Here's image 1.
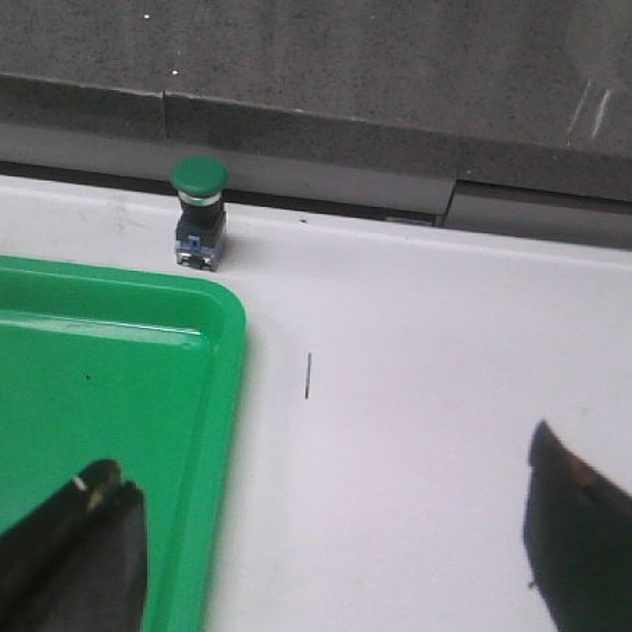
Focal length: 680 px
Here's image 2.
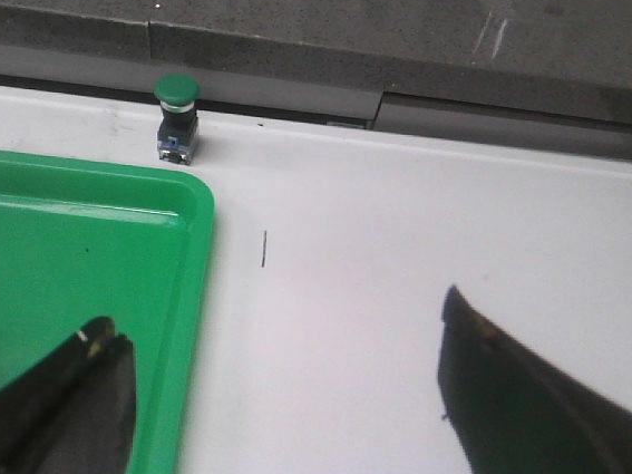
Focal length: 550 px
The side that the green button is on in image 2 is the left.
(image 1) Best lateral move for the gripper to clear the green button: right.
